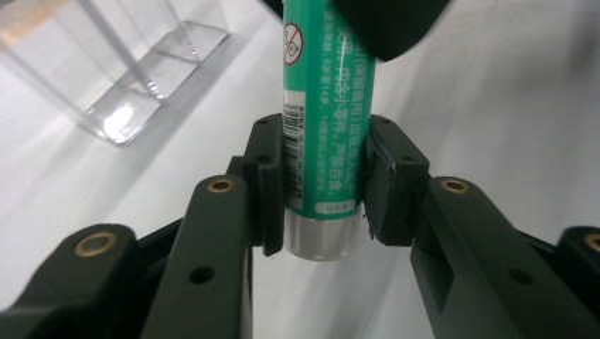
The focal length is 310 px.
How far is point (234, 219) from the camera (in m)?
0.065
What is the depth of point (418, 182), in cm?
8.1
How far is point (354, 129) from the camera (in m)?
0.092
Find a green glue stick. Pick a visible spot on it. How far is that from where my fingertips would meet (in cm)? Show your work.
Where the fingertips would meet: at (313, 156), depth ≈ 10.8 cm
Green glue stick: at (327, 62), depth ≈ 8.4 cm
Forward = object depth − fingertip depth = 8.4 − 10.8 = -2.4 cm
Right of the fingertips ≈ 0.3 cm
Down from the fingertips ≈ -2.5 cm
Total distance = √(forward² + right² + down²) = √((-2.4)² + 0.3² + (-2.5)²) = 3.5 cm
